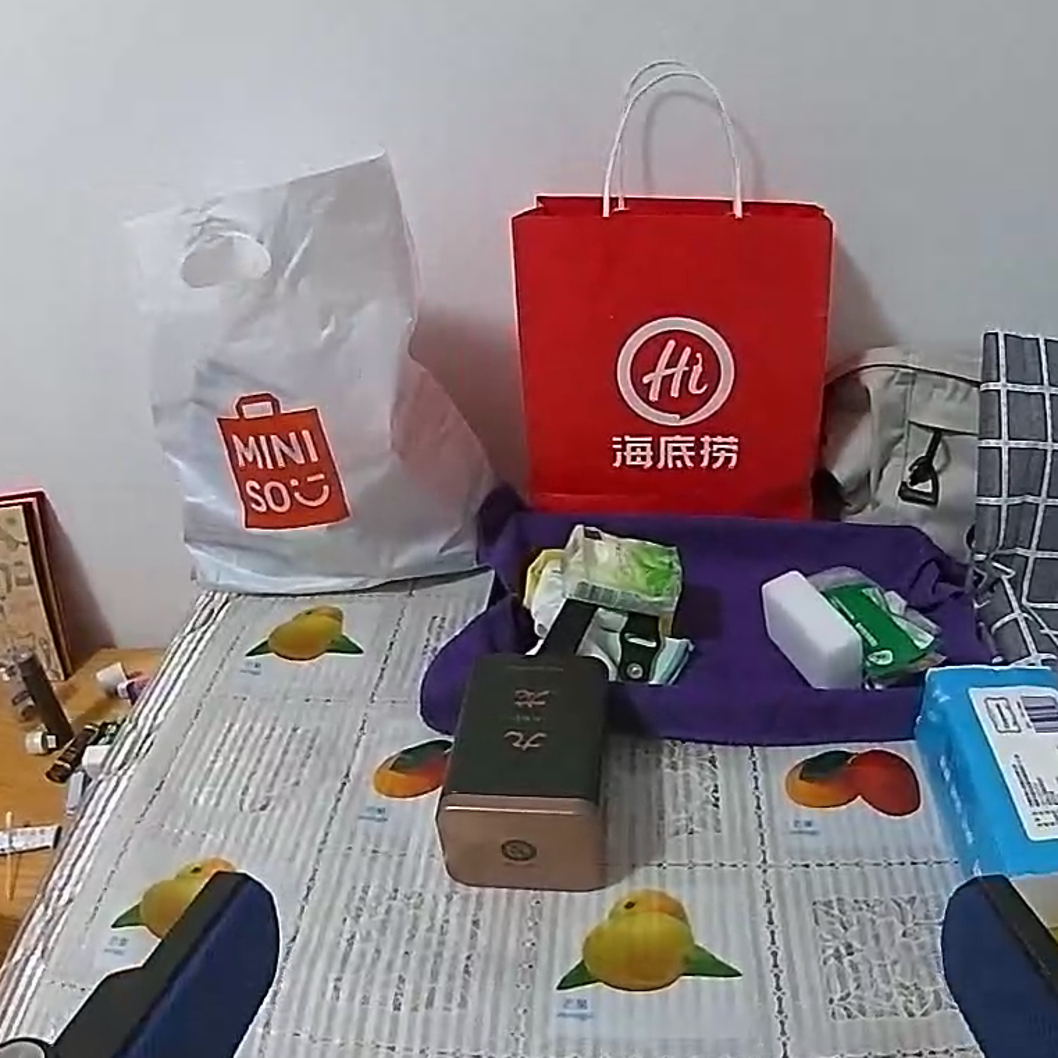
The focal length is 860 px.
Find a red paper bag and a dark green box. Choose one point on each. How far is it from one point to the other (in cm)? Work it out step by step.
Red paper bag: pixel (674, 362), depth: about 60.1 cm
Dark green box: pixel (524, 772), depth: about 42.2 cm
Gap across the image: about 28.4 cm
Depth gap = 60.1 - 42.2 = 17.9 cm
Distance = sqrt(gap across the image^2 + depth gap^2) = sqrt(28.4^2 + 17.9^2) = 33.6 cm
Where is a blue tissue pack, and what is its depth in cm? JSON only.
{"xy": [1029, 786], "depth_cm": 41.4}
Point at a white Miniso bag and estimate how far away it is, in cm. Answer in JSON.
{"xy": [292, 417], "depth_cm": 52.8}
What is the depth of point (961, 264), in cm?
66.5
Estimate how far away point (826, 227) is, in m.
0.54
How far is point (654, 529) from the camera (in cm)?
67.0
